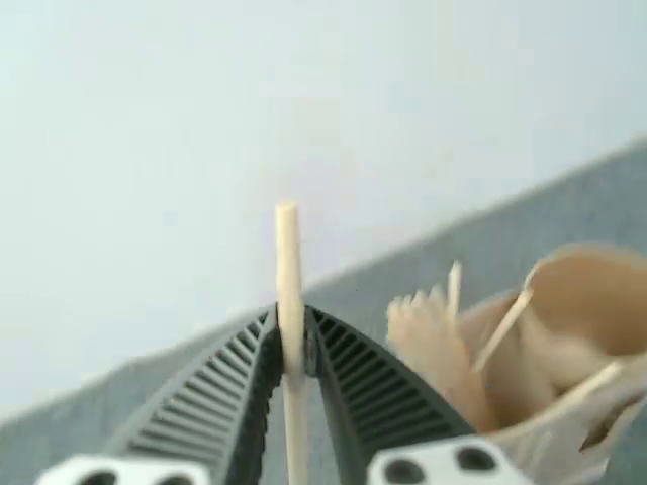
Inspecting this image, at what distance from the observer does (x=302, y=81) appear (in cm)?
38.9

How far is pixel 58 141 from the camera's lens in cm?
34.7

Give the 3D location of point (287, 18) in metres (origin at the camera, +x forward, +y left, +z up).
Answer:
(0.352, 0.026, 0.173)

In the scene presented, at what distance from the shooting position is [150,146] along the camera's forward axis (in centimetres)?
37.5

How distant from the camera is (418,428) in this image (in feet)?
0.255

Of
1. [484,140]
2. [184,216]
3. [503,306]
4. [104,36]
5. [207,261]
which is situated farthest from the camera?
[484,140]

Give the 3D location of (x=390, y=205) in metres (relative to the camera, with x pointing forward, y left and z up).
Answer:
(0.518, -0.078, 0.043)

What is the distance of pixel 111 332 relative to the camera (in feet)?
1.581

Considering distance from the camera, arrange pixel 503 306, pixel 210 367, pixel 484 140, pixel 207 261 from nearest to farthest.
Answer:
pixel 210 367 < pixel 503 306 < pixel 207 261 < pixel 484 140

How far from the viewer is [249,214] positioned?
1.496ft

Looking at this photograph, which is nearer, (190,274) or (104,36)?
(104,36)

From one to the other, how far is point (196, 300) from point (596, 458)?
390 mm

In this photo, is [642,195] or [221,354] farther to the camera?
[642,195]

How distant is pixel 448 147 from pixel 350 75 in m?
0.153

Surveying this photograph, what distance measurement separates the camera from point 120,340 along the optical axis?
19.38 inches

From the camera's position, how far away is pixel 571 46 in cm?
47.2

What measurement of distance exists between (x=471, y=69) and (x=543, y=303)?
265 millimetres

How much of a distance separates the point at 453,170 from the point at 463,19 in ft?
0.534

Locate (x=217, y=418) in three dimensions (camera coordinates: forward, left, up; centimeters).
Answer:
(8.4, 1.9, -3.2)

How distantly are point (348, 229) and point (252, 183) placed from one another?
0.439 ft

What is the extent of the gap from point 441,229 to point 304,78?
0.876 feet

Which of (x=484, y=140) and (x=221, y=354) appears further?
(x=484, y=140)

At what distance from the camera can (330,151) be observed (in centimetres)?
44.4
